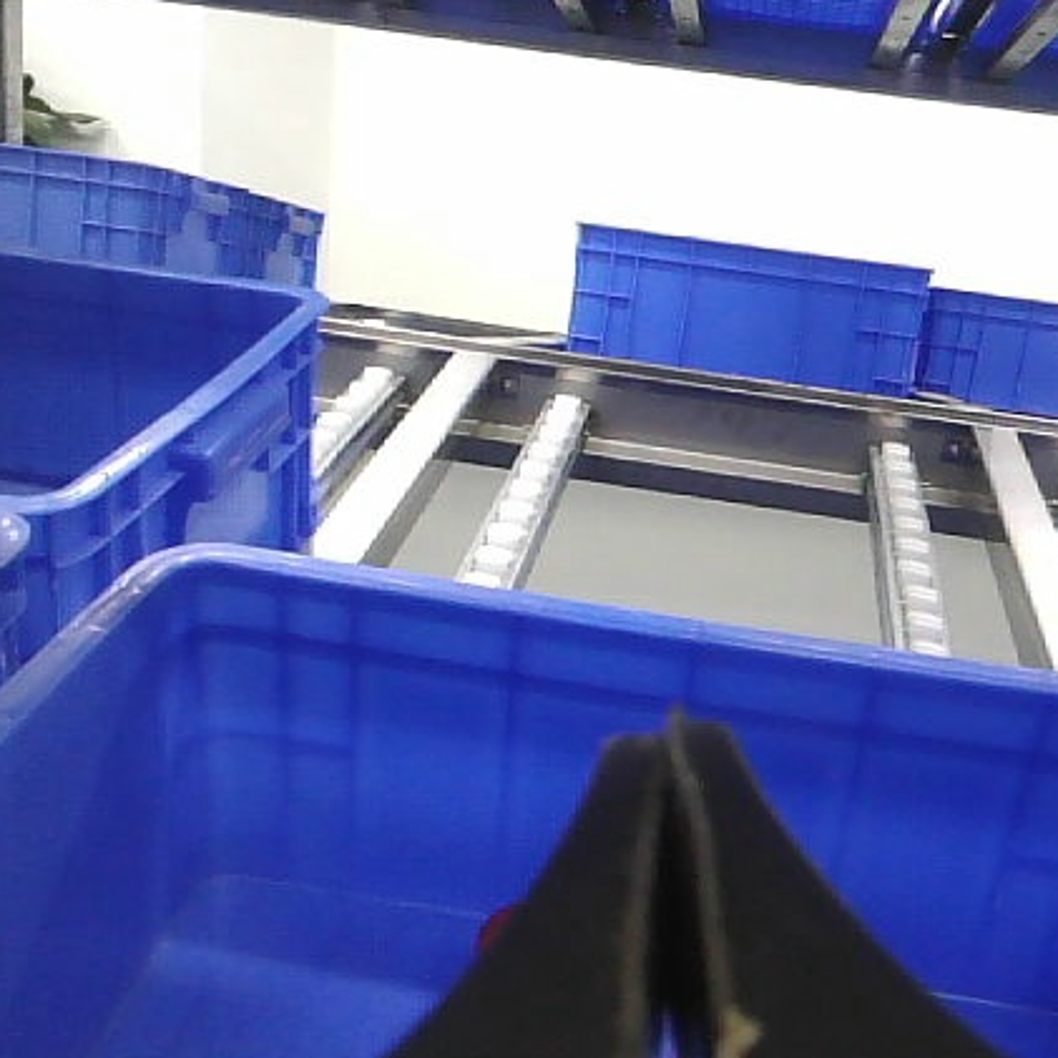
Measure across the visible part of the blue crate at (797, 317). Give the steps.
Physical span: about 38.7 cm
Edge pixels: (577, 288), (918, 334)
Apparent span = sqrt((918 - 577)^2 + (334 - 288)^2) = 344 px
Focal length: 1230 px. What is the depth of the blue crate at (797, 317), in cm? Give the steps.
Distance = focal length * physical span / apparent span = 1230 * 38.7 / 344 = 138.4 cm
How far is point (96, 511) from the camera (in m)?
0.514
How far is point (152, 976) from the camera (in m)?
0.483
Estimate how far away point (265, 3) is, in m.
2.103
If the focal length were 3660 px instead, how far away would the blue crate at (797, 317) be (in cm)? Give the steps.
Distance = focal length * physical span / apparent span = 3660 * 38.7 / 344 = 411.8 cm
